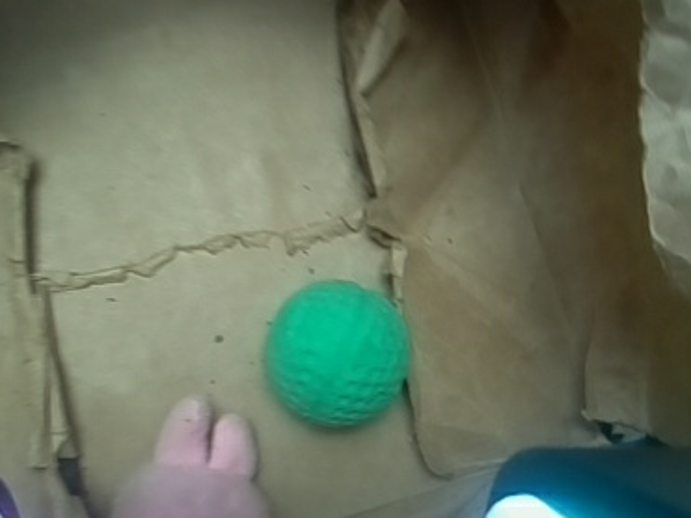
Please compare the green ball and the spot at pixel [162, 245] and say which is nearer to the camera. green ball
